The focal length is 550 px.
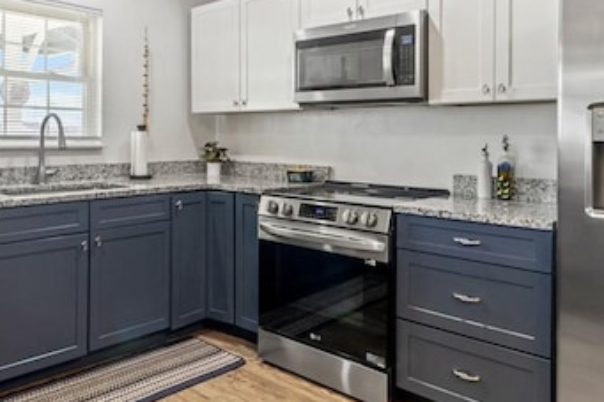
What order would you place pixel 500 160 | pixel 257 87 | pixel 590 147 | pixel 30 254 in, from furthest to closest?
pixel 257 87 → pixel 500 160 → pixel 30 254 → pixel 590 147

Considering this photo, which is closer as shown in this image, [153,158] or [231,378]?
[231,378]

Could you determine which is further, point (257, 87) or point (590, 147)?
point (257, 87)

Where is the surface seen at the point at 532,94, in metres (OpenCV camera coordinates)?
(1.02, -0.49, 2.67)

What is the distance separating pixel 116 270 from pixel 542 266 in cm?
199

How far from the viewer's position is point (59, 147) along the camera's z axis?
3159 millimetres

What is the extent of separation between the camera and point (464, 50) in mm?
2838

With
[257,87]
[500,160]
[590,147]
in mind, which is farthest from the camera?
[257,87]

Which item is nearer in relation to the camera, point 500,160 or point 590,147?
point 590,147

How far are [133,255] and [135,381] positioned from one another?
0.64 metres

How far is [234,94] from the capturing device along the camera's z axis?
373cm

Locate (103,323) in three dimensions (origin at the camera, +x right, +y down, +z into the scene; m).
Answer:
(-1.06, 0.65, 2.87)

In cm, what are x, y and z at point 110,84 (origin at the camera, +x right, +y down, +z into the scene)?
(-131, -80, 355)

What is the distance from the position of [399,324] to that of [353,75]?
131 centimetres

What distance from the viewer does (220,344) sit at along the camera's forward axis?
133 inches

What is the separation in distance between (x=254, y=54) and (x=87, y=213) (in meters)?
1.58

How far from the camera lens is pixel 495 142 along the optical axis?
3.09 m

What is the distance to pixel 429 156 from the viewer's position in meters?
3.31

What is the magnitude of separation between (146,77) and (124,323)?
1749mm

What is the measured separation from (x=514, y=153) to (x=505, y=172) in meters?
0.14

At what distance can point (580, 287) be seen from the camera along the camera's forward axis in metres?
2.16

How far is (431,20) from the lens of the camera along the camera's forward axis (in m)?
2.91

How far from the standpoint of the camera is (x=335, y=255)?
2.81 m
